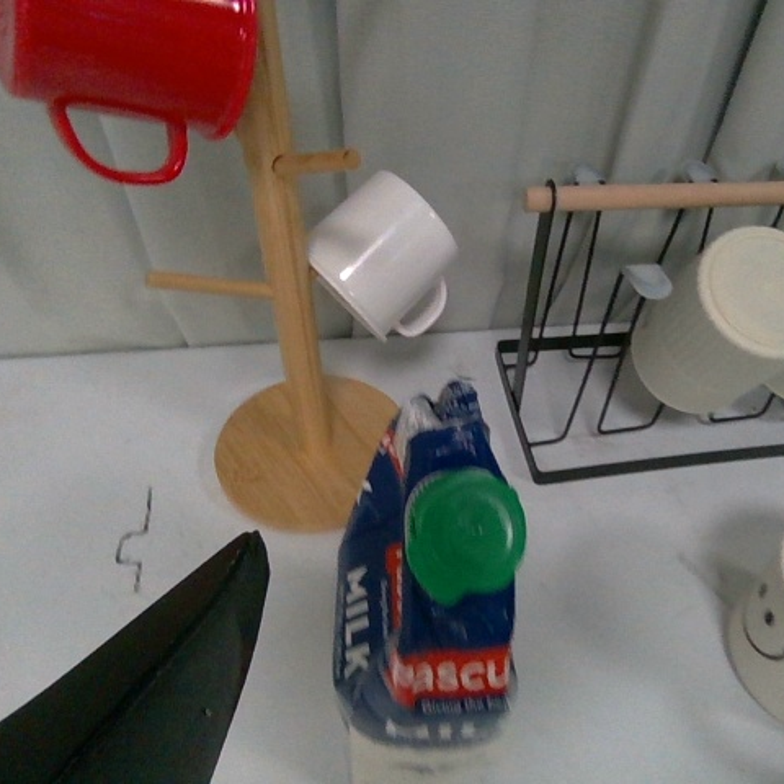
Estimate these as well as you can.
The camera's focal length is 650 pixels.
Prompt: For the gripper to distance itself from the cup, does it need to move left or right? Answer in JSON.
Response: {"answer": "right"}

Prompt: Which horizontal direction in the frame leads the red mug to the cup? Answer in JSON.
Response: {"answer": "right"}

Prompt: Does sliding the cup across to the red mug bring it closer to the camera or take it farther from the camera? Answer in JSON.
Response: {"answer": "closer"}

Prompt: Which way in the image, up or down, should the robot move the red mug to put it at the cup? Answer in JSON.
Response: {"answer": "down"}

